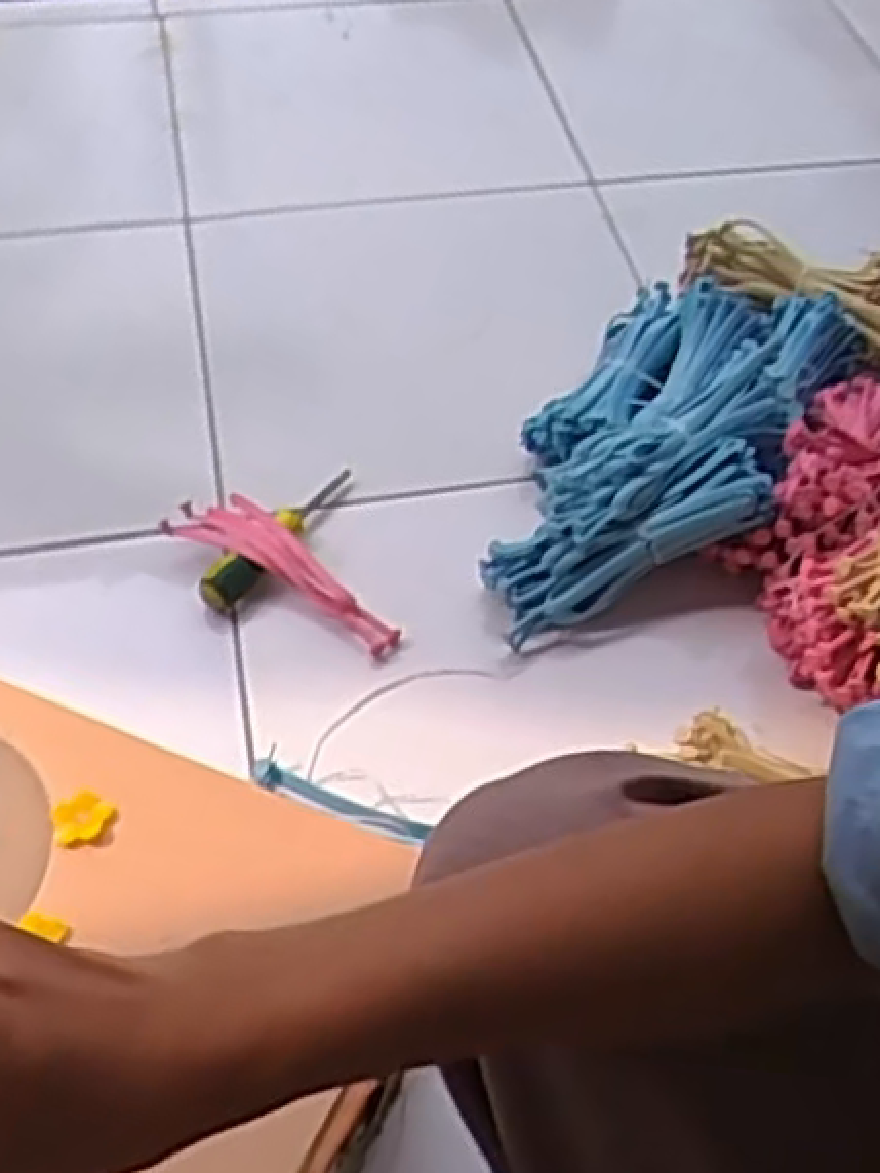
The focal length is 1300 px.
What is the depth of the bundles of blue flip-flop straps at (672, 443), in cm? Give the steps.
Opposite edges: (783, 298), (522, 648)
Physical size ≈ 33.4 cm
Size in the image = √((783 - 522)² + (648 - 298)²) = 437 px
Distance from the camera = focal length × physical size / size in the image = 1300 × 33.4 / 437 = 99.4 cm
